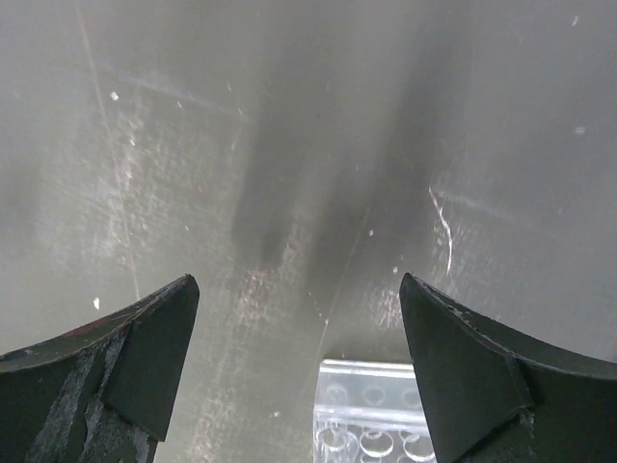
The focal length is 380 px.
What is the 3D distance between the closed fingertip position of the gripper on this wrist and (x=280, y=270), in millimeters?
35

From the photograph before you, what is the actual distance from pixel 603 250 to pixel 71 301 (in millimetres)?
260

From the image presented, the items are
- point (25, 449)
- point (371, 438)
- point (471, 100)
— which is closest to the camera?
point (25, 449)

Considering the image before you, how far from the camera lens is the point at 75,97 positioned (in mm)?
169

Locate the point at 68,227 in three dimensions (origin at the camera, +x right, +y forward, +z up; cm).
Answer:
(-12.1, 18.8, 0.4)

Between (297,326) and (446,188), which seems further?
(297,326)

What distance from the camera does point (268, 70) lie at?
157mm

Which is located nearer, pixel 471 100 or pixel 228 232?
pixel 471 100

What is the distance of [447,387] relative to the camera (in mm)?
101

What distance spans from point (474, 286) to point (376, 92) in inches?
3.85

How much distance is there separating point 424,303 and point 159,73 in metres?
0.143

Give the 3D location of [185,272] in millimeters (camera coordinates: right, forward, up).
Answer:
(-61, 188, -19)

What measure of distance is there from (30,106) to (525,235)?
23.2cm

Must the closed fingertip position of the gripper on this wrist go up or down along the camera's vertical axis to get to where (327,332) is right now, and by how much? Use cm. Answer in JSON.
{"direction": "down", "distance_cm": 2.9}

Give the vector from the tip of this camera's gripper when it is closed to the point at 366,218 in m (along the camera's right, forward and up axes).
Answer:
(0.030, 0.021, 0.027)

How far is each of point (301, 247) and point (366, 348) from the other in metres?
0.062

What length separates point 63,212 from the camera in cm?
18.6

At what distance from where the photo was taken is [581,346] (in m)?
0.176

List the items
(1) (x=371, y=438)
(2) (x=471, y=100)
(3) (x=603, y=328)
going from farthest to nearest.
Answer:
(1) (x=371, y=438)
(3) (x=603, y=328)
(2) (x=471, y=100)

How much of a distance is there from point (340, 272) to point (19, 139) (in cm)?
16.5

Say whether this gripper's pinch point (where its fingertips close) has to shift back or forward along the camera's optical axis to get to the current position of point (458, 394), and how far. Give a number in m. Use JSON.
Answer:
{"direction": "back", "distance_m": 0.054}

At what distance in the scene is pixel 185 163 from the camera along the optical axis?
0.565ft

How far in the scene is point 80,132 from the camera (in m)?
0.173

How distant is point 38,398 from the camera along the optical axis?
6.0 centimetres

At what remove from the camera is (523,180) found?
15.8cm

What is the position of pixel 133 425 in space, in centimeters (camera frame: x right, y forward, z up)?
(-4.4, 9.4, -4.8)
